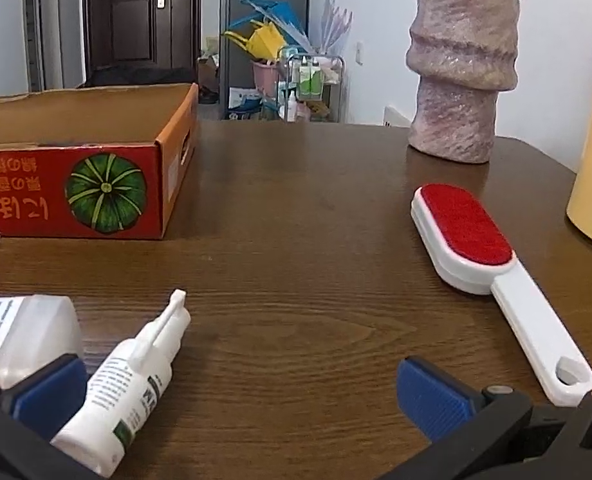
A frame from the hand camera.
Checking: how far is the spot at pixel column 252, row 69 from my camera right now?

288.8 cm.

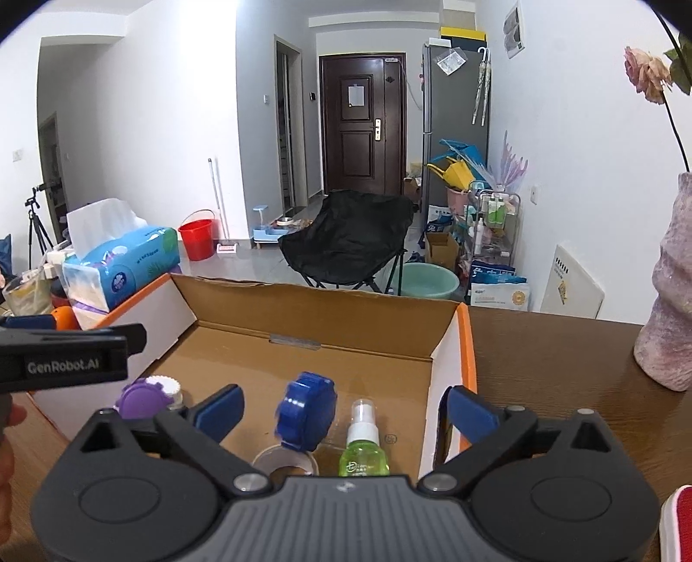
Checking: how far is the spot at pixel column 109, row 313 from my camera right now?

28.2 cm.

